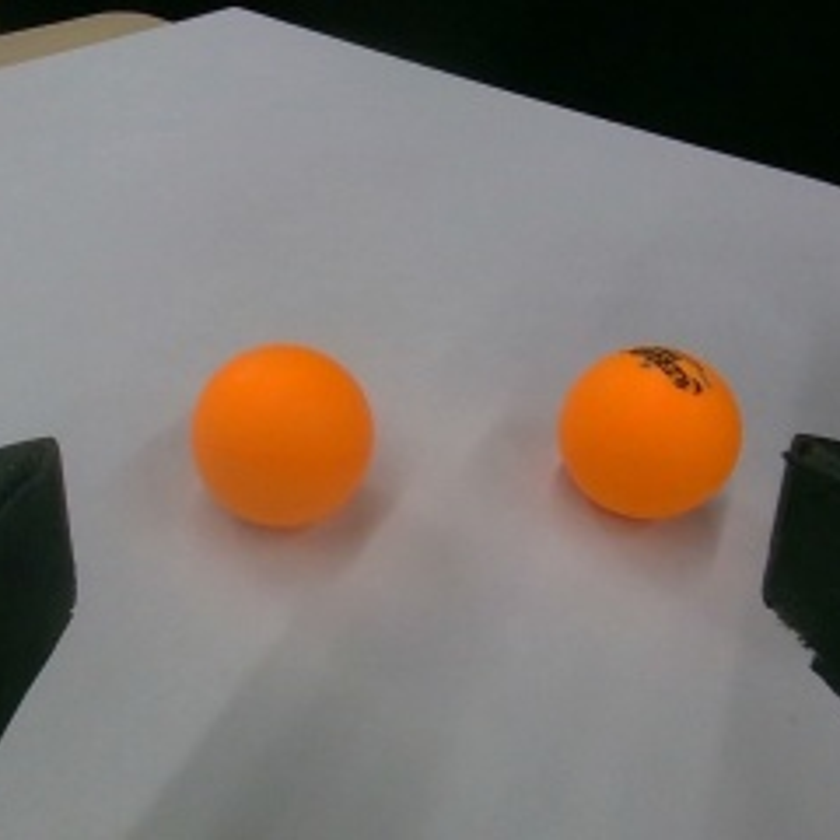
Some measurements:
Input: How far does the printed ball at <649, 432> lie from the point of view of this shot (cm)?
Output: 16.0 centimeters
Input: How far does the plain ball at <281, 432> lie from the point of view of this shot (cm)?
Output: 15.2 centimeters
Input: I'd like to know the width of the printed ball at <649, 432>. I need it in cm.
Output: 3.8 centimeters
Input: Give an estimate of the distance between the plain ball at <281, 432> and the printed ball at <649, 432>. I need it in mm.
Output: 78 millimeters
